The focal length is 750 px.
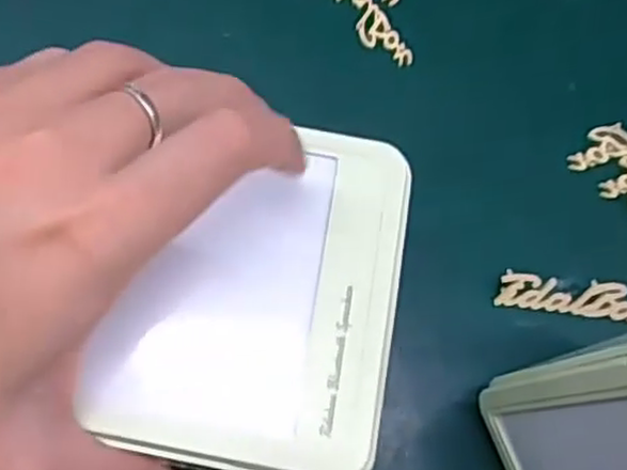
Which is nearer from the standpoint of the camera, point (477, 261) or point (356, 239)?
point (356, 239)

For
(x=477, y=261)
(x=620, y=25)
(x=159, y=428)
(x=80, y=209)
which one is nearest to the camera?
(x=80, y=209)

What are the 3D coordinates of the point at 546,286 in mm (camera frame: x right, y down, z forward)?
(81, 18, 273)

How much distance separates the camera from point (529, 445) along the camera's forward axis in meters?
0.241

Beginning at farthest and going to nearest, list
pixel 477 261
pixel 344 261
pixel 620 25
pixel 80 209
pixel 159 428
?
pixel 620 25
pixel 477 261
pixel 344 261
pixel 159 428
pixel 80 209

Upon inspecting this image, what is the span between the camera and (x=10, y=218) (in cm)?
16.1

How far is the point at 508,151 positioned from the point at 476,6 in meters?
0.065

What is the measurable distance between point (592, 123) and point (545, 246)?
2.17 inches

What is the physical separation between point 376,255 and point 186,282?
5.6 cm

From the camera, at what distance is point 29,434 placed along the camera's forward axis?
0.572ft

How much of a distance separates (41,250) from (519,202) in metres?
0.189

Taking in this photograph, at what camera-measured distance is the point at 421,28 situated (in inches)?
12.16

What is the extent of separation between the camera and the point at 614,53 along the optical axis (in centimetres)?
31.8

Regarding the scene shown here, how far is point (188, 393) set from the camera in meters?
0.202

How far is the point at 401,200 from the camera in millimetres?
226

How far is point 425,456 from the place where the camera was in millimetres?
254

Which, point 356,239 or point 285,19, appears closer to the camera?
point 356,239

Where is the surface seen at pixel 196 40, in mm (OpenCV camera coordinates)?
(-47, -78, 295)

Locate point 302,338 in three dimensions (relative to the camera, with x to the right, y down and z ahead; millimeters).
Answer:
(-3, 29, 210)

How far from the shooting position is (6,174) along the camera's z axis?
166 millimetres

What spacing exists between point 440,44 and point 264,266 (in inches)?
5.53

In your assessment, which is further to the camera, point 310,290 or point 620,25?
point 620,25

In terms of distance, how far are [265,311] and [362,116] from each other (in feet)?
0.366
